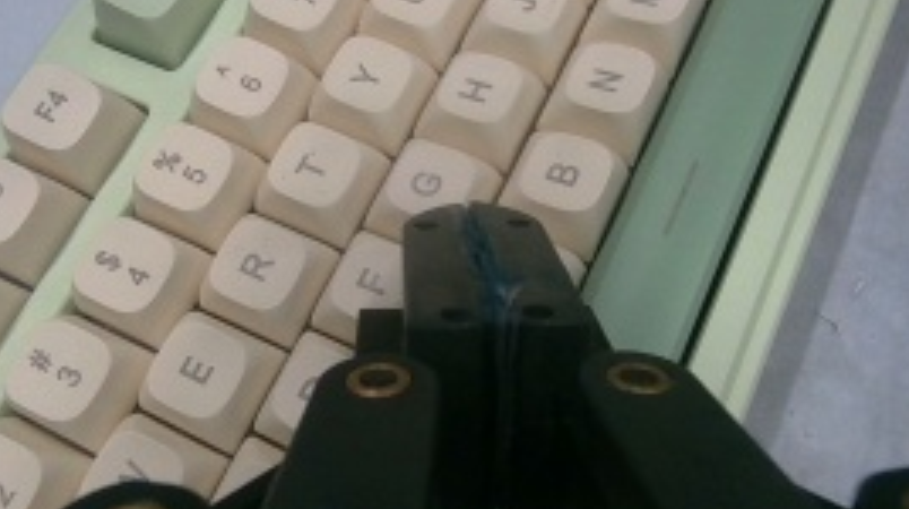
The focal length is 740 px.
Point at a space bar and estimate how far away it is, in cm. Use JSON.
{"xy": [652, 269], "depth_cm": 11.0}
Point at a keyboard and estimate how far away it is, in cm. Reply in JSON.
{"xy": [320, 69], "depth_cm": 12.9}
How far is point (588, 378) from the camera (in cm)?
7.8
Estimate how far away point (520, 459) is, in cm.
8.6
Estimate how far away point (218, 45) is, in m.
0.127
